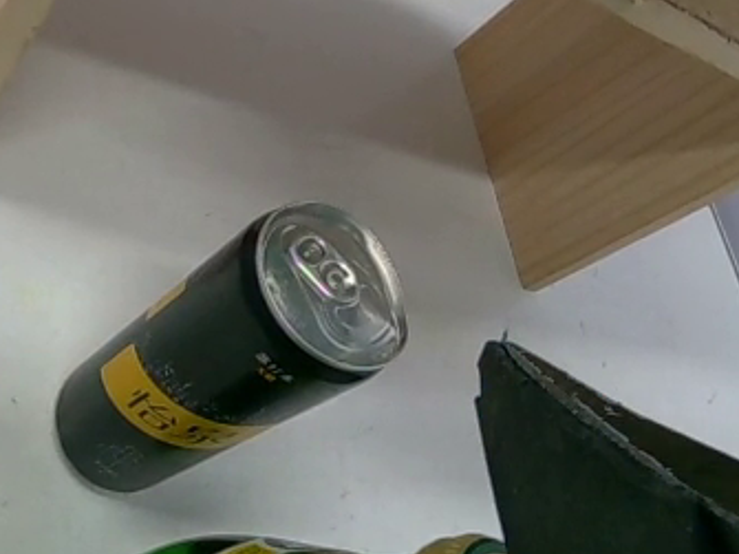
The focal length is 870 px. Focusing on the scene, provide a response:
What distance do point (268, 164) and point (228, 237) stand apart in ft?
0.197

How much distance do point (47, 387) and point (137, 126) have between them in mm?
148

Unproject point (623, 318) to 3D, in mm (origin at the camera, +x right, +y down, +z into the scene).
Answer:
(182, 30, 654)

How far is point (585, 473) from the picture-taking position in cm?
10.5

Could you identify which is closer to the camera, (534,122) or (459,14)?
(534,122)

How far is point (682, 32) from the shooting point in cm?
35.0

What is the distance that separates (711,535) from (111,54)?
0.406 meters

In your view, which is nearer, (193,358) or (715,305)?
(193,358)

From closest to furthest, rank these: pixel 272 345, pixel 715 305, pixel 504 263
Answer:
pixel 272 345, pixel 504 263, pixel 715 305

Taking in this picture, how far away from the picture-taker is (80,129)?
0.393 meters

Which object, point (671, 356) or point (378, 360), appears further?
point (671, 356)

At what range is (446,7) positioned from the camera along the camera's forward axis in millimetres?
675

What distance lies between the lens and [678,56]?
1.693ft

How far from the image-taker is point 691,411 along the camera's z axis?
661 millimetres

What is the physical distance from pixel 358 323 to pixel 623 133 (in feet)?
1.125

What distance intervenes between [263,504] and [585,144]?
31.4cm

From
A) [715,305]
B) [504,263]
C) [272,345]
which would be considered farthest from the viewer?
[715,305]

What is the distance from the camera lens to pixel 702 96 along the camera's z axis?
0.503 metres

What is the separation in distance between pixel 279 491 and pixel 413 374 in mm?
119

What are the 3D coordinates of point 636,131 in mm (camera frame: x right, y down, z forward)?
(157, -87, 533)

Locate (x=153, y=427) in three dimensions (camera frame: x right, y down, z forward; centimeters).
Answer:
(-7.2, 5.0, 28.1)

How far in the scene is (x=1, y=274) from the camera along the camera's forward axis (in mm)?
337

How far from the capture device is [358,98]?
55.1 centimetres
